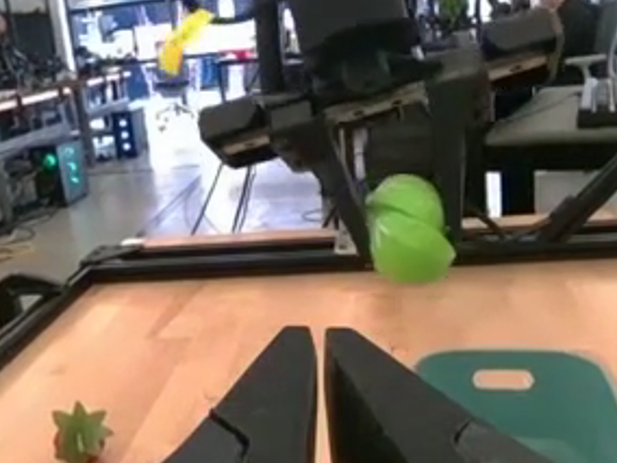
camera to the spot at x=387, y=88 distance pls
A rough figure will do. 35 cm
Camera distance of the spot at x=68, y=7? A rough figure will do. 500 cm
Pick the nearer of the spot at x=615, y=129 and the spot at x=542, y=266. the spot at x=542, y=266
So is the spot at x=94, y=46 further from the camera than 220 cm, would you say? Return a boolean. true
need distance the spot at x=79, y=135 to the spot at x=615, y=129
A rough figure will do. 434 cm
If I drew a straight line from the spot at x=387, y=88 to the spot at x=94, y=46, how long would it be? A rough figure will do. 509 cm
